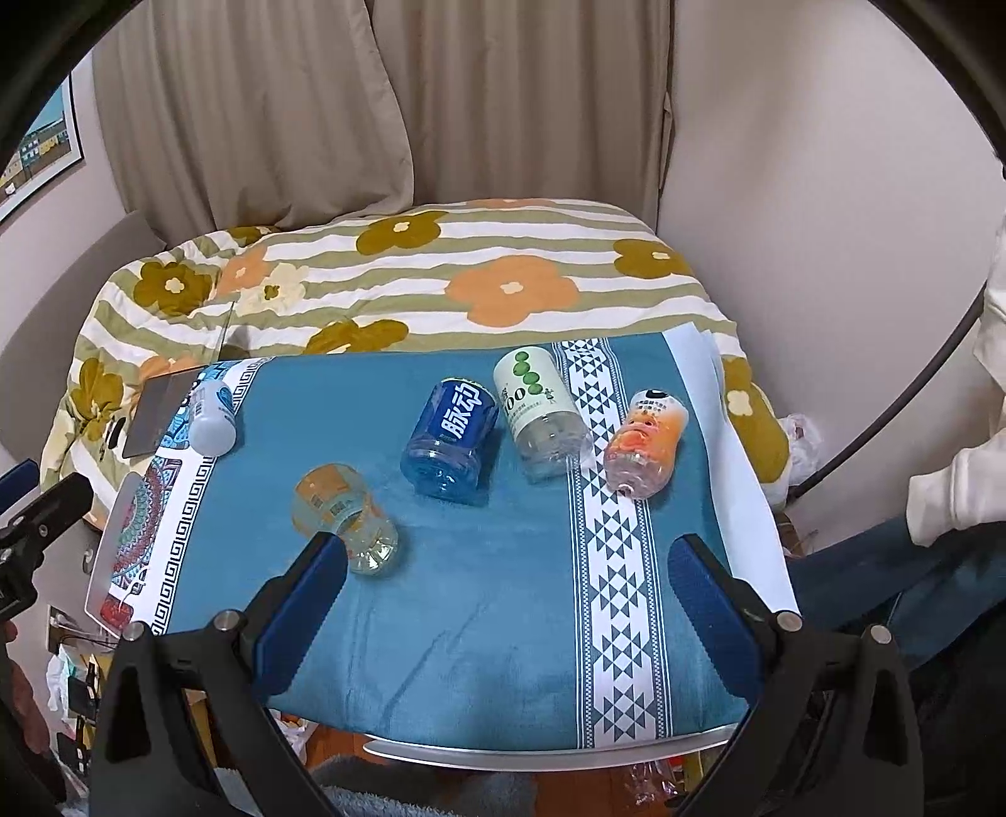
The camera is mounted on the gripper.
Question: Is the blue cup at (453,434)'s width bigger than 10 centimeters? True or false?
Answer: false

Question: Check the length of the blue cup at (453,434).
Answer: I make the blue cup at (453,434) about 10.2 centimeters.

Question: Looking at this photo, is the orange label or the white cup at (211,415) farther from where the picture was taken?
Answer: Probably the white cup.

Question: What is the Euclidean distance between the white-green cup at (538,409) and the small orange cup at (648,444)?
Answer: Estimated: 9.1 centimeters.

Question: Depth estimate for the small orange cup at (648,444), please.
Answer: That's 28.7 centimeters.

